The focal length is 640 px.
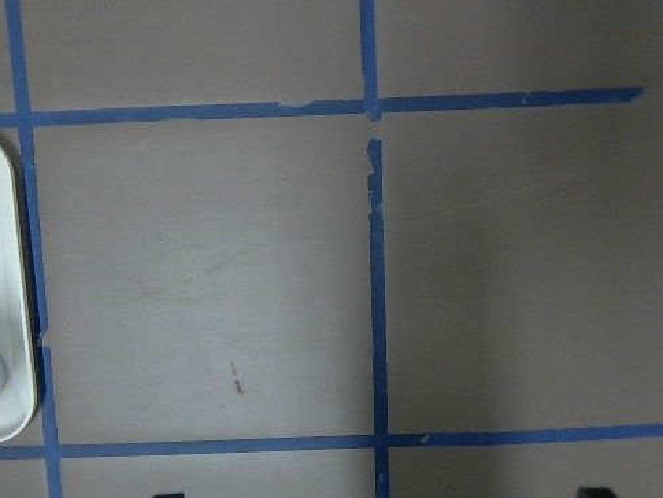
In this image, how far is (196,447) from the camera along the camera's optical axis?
45.8cm

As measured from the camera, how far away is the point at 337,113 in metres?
0.440

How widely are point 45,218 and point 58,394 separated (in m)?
0.127

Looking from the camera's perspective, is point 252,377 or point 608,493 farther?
point 252,377

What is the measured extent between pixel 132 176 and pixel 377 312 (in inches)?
7.71

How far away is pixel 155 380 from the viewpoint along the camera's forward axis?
45.5 cm

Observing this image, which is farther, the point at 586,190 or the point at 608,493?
the point at 586,190

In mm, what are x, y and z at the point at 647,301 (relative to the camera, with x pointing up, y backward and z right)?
(-37, -451, 224)

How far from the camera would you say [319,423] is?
0.458 metres

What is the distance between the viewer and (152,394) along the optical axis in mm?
456

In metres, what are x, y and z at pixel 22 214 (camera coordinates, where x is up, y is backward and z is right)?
(0.024, -0.445, -0.216)

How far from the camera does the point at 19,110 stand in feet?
1.442

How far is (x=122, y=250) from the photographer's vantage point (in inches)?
17.62

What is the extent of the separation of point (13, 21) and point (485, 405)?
423 mm

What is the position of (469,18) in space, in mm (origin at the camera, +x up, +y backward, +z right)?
(155, -435, 93)

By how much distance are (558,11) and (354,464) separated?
34.6cm

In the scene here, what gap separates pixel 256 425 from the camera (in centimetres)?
45.8

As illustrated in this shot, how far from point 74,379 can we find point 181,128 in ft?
0.642

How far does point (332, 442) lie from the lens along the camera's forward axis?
45.8cm

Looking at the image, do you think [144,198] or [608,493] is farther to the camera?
[144,198]

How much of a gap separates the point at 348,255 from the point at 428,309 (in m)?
0.068
